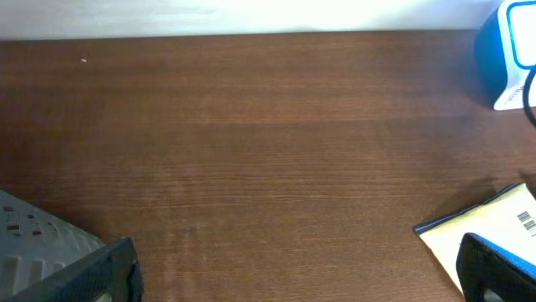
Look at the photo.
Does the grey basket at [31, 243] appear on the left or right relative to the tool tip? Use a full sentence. Aligning the TCP with the grey basket at [31, 243] requires a shift to the left.
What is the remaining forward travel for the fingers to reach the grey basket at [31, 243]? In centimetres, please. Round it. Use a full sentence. The axial distance from the jaws to the grey basket at [31, 243] is 9 cm.
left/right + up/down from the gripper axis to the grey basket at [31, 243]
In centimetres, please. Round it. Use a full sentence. The in-plane displacement from the gripper axis to the grey basket at [31, 243] amounts to 18 cm left and 9 cm down.
